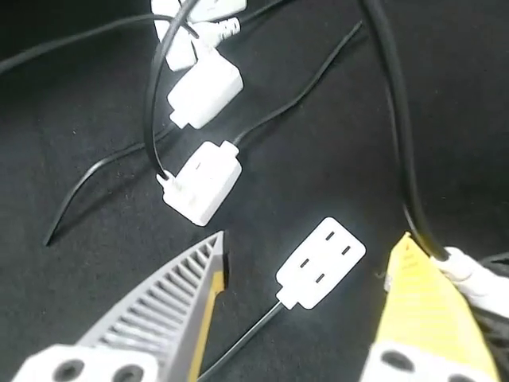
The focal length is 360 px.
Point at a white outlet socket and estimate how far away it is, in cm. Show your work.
Pixel: (320, 251)
Edge pixels: (282, 303), (348, 232)
Size in pixels = √((348 − 282)² + (303 − 232)²) = 97 px
Actual size ≈ 5.7 cm
Distance = focal length × actual size / size in pixels = 360 × 5.7 / 97 = 21.2 cm
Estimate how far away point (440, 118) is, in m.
0.24
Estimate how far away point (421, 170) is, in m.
0.23
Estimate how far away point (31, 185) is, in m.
0.27
